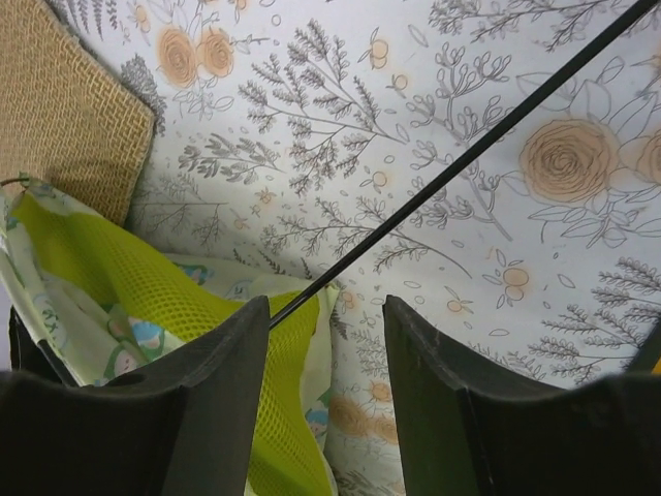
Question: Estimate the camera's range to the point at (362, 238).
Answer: 265 mm

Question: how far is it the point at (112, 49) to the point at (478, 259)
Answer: 324 mm

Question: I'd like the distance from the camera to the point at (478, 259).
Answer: 228 mm

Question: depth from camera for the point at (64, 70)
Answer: 349 mm

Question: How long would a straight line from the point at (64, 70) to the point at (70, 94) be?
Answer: 21 mm

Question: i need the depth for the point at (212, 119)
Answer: 295 mm

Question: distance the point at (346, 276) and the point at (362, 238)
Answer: 34 mm

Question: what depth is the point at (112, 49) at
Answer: 324 mm

